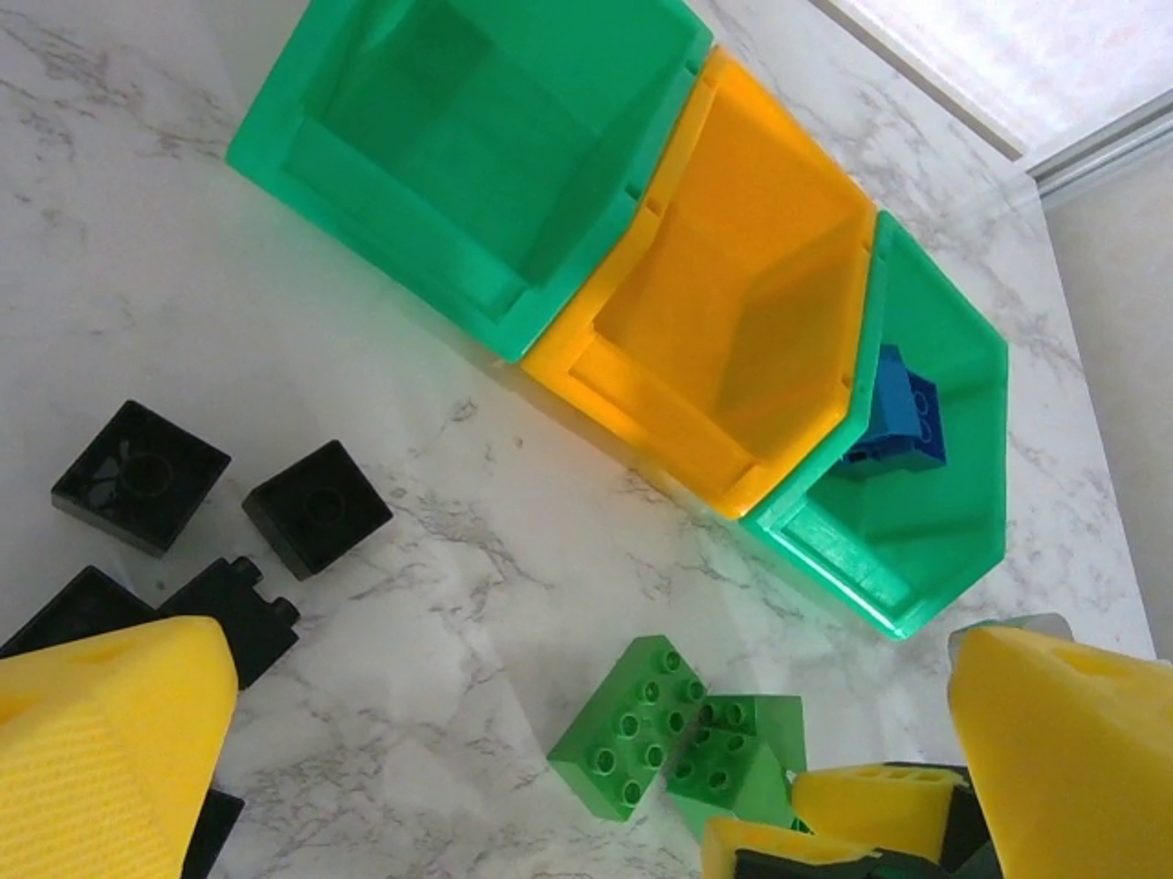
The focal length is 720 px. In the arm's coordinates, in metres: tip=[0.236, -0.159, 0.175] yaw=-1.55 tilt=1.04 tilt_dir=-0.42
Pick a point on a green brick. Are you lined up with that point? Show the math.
Green brick: at (613, 751)
Where the gripper would land if it went straight down: (279, 686)
Error right in the image: about 0.112 m
Error up in the image: about -0.018 m
Image right, in the arm's axes = (cos(yaw), sin(yaw)) = (cos(-1.55), sin(-1.55)) = (0.021, -1.000)
Image up, in the arm's axes = (-sin(yaw), cos(yaw)) = (1.000, 0.021)
Move = error right * image right + error up * image up = 0.112 * (0.021, -1.000) + (-0.018) * (1.000, 0.021) = (-0.016, -0.112) m
Goal = tip + move = (0.236, -0.159) + (-0.016, -0.112) = (0.220, -0.271) m
Length of the move = sqrt((-0.016)^2 + (-0.112)^2) = 0.113 m
Lined up (within 0.02 m)? 0.113 >= 0.02, so no
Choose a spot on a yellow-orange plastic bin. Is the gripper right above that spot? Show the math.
Yellow-orange plastic bin: at (706, 343)
Where the gripper would land if it went straight down: (279, 686)
Error right in the image: about 0.185 m
Error up in the image: about 0.177 m
Image right, in the arm's axes = (cos(yaw), sin(yaw)) = (cos(-1.55), sin(-1.55)) = (0.021, -1.000)
Image up, in the arm's axes = (-sin(yaw), cos(yaw)) = (1.000, 0.021)
Move = error right * image right + error up * image up = 0.185 * (0.021, -1.000) + 0.177 * (1.000, 0.021) = (0.181, -0.181) m
Goal = tip + move = (0.236, -0.159) + (0.181, -0.181) = (0.417, -0.340) m
Length of the move = sqrt(0.181^2 + (-0.181)^2) = 0.256 m
Lined up (within 0.02 m)? 0.256 >= 0.02, so no
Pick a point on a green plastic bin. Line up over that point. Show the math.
Green plastic bin: at (473, 141)
Where the gripper would land if it went straight down: (279, 686)
Error right in the image: about 0.045 m
Error up in the image: about 0.238 m
Image right, in the arm's axes = (cos(yaw), sin(yaw)) = (cos(-1.55), sin(-1.55)) = (0.021, -1.000)
Image up, in the arm's axes = (-sin(yaw), cos(yaw)) = (1.000, 0.021)
Move = error right * image right + error up * image up = 0.045 * (0.021, -1.000) + 0.238 * (1.000, 0.021) = (0.239, -0.040) m
Goal = tip + move = (0.236, -0.159) + (0.239, -0.040) = (0.475, -0.199) m
Length of the move = sqrt(0.239^2 + (-0.040)^2) = 0.242 m
Lined up before the move (within 0.02 m)? 0.242 >= 0.02, so no
